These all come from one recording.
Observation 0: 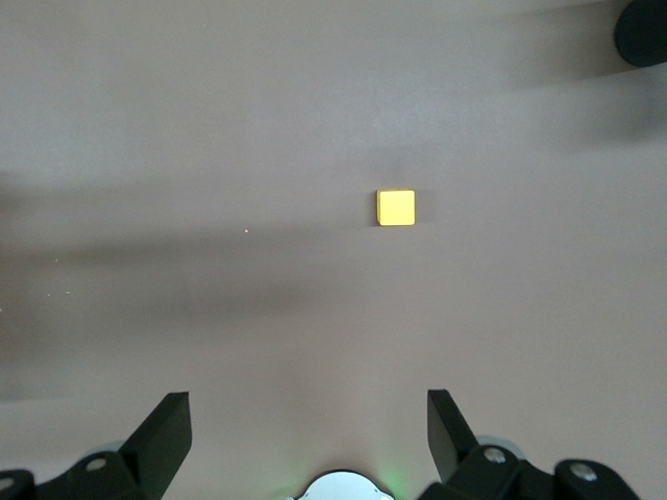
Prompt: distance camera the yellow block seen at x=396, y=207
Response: ~57.9 centimeters

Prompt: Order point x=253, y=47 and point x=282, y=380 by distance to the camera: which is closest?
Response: point x=253, y=47

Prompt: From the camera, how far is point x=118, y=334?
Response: ~67.1 centimeters

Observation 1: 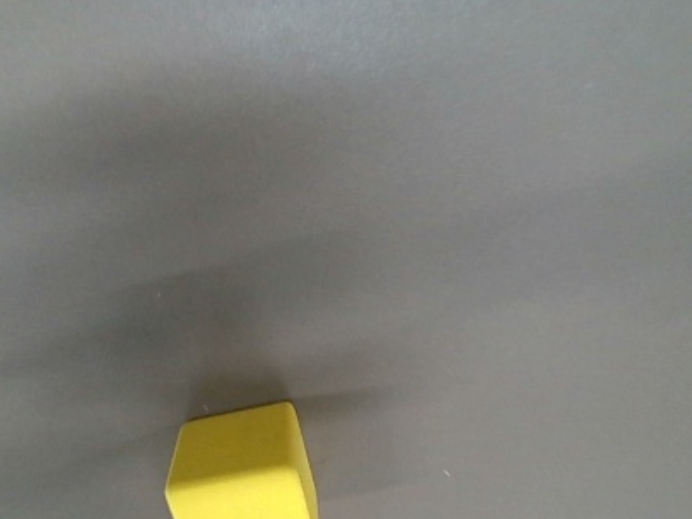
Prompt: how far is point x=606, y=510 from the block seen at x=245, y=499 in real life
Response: ~17.6 centimeters

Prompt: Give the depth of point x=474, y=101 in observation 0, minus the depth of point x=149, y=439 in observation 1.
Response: 31.2 centimeters

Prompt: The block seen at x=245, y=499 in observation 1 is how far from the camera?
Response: ~23.6 centimeters

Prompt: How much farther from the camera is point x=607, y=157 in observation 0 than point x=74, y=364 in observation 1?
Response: 34.1 centimeters

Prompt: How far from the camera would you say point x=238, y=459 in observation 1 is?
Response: ~24.3 centimeters

